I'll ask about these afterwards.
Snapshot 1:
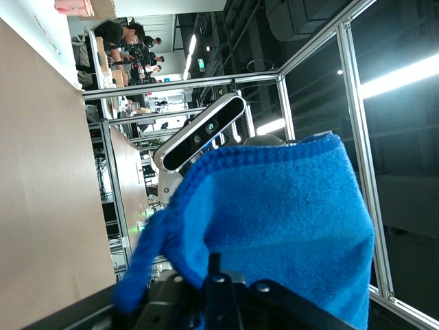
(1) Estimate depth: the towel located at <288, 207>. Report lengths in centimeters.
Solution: 15.4cm
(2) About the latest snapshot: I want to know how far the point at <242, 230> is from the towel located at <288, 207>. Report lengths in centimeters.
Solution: 3.0cm
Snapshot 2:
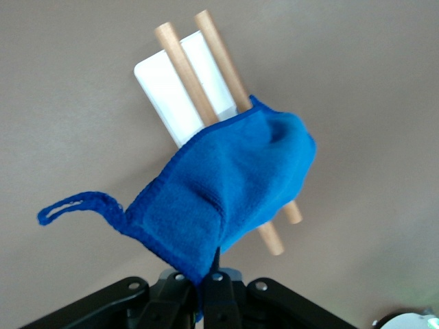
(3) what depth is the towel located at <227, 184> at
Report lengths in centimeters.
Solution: 15.9cm
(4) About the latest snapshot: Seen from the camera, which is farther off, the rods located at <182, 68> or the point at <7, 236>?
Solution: the point at <7, 236>
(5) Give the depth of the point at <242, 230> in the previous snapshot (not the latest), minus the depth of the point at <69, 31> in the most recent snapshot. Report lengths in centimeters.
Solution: -15.3cm
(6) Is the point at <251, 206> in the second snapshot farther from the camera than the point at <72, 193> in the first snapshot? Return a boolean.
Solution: false
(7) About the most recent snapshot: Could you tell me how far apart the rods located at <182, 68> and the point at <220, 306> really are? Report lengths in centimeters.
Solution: 17.7cm
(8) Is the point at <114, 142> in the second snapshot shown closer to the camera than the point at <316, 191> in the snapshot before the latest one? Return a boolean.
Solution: false
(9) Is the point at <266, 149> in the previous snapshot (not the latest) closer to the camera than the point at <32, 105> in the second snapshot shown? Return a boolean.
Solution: true
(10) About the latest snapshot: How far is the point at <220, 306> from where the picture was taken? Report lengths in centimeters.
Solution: 9.3cm
